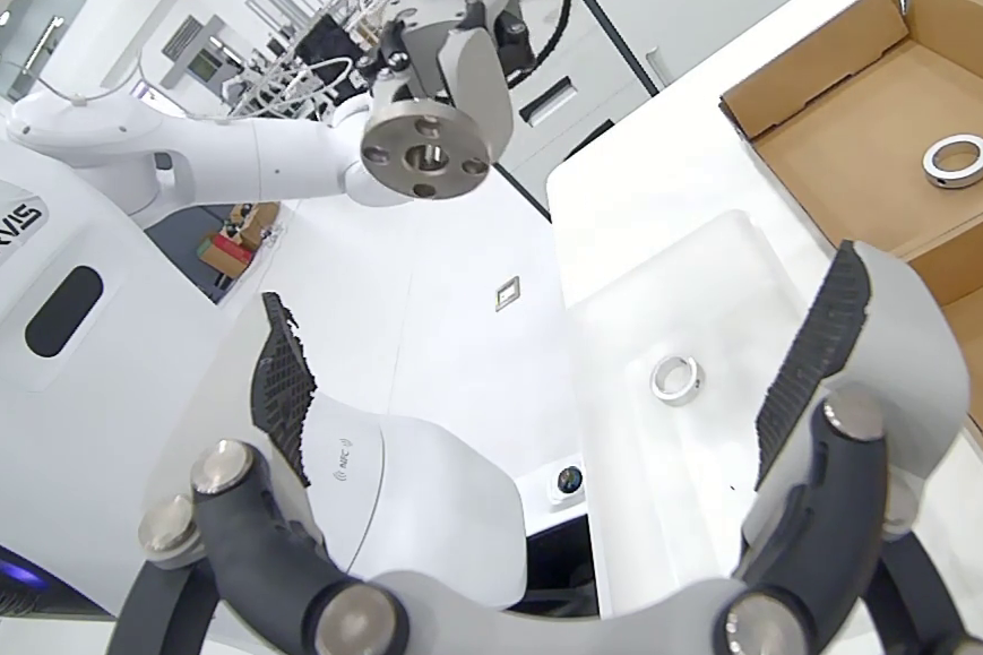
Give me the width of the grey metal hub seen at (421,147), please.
I'd estimate 5.6 cm.
